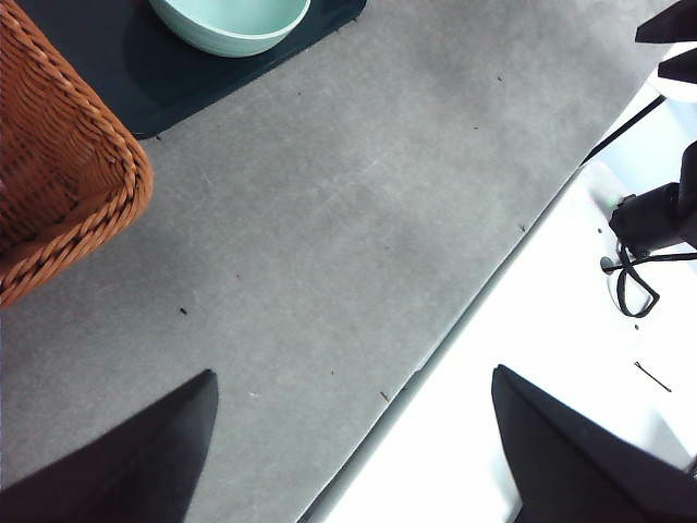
As seen in the photo, from the basket at (76, 173) the gripper is off to the right.
Looking at the image, the dark tray at (148, 75) is positioned relative to the basket at (76, 173) in this vertical direction: up.
The teal bowl at (223, 37) is offset from the dark tray at (148, 75), in the camera's directions, by 55 mm right, 23 mm up and 10 mm back.
